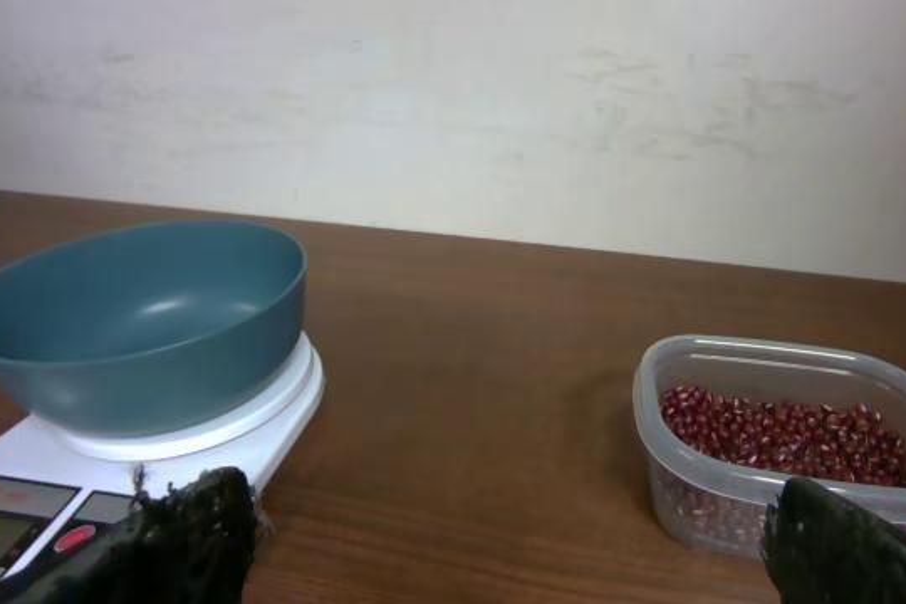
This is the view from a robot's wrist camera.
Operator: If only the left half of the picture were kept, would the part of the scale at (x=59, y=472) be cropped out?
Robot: No.
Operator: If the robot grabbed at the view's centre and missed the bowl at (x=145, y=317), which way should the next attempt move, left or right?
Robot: Left.
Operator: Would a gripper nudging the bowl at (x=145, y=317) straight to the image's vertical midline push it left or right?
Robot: Right.
